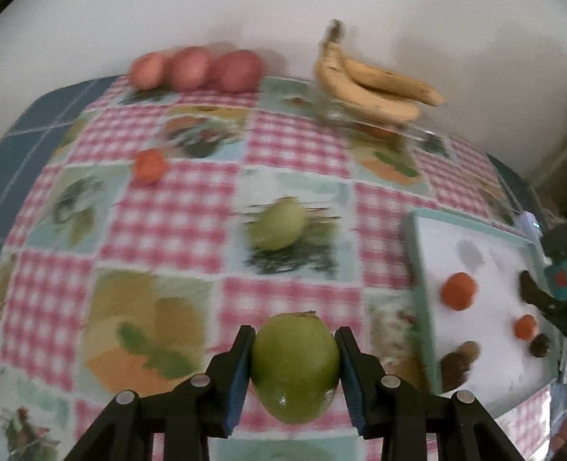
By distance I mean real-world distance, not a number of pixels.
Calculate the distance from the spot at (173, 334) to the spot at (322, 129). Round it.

12 inches or so.

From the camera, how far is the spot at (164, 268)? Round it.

8 inches from the camera.

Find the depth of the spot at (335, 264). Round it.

Estimated at 9 inches.

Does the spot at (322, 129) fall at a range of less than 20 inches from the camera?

yes

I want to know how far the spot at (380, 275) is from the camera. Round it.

The spot at (380, 275) sits about 9 inches away.

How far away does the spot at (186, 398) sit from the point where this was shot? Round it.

Approximately 2 inches.

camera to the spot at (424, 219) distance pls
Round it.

Maybe 10 inches.

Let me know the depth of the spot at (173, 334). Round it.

Looks like 7 inches.

